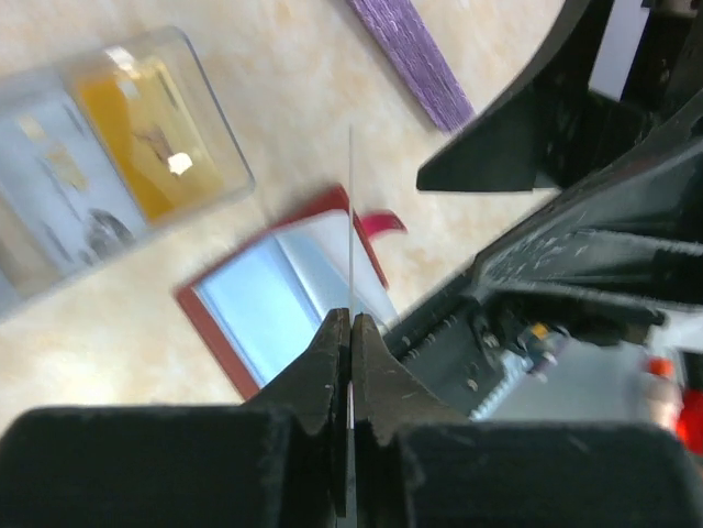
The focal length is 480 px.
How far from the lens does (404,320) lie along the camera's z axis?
0.46 metres

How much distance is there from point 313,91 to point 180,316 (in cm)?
20.1

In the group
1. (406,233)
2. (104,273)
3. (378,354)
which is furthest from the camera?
(406,233)

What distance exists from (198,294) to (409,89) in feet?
0.88

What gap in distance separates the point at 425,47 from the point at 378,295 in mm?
218

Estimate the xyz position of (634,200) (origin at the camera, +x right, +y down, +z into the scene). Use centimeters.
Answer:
(9.2, -2.0, 15.3)

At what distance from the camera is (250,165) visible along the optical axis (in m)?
0.35

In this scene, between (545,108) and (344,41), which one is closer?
(545,108)

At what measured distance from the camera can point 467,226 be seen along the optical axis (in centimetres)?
49.8

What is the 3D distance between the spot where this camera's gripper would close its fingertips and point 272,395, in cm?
6.9

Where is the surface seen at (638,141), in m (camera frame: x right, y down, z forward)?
(0.119, -0.051, 0.196)

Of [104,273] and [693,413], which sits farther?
[693,413]

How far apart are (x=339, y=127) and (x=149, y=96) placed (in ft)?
0.52

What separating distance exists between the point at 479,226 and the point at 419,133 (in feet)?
0.41

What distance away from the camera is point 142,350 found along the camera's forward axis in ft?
1.02

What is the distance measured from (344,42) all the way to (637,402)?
719mm

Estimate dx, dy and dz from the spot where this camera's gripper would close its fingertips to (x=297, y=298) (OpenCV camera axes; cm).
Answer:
(-4.1, 0.7, 21.7)

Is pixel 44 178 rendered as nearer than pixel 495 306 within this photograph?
Yes

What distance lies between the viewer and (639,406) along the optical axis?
0.76 metres

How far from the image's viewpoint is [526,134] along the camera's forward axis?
0.23 m

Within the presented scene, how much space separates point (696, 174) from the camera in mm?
150

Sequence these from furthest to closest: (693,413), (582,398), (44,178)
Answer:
1. (693,413)
2. (582,398)
3. (44,178)

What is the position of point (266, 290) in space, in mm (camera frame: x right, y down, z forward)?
(-63, 20, 350)

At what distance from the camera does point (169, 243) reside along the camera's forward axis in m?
0.32

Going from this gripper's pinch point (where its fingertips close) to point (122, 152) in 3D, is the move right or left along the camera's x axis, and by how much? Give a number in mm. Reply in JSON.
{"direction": "left", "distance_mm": 134}

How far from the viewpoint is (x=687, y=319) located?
413mm

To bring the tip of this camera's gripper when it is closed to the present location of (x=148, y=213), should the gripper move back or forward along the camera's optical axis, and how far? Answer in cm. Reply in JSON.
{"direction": "forward", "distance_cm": 13.8}
